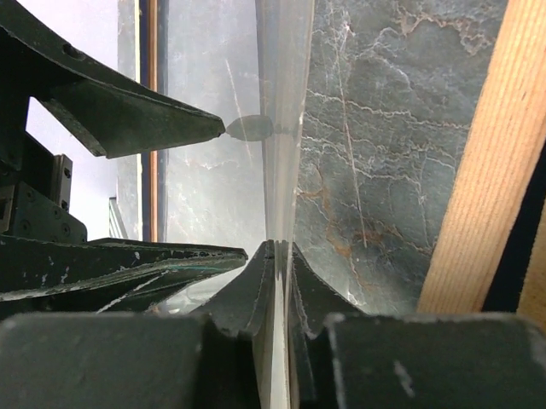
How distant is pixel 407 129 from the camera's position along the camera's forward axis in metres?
0.115

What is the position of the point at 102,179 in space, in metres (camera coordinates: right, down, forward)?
(-0.306, -0.045, 0.669)

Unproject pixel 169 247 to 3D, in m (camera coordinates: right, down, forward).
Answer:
(-0.041, 0.017, 0.149)

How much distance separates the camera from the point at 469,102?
97 mm

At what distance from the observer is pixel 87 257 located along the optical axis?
0.129 metres

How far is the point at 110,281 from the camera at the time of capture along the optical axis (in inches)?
5.28

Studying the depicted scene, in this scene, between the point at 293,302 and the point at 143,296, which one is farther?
the point at 143,296

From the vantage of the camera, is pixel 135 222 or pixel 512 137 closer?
pixel 512 137

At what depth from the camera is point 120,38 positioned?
46.9 cm

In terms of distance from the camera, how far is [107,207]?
0.704 metres

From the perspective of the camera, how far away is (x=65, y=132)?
598 mm

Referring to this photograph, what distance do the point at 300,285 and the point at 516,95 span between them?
6.4cm

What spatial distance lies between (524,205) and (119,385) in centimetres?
7.8

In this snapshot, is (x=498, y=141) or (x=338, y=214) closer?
(x=498, y=141)

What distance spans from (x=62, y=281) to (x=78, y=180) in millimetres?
599

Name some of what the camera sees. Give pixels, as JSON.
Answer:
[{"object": "thin clear sheet", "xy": [285, 128]}]

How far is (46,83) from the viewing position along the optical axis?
0.162 metres

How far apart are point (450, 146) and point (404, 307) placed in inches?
2.18
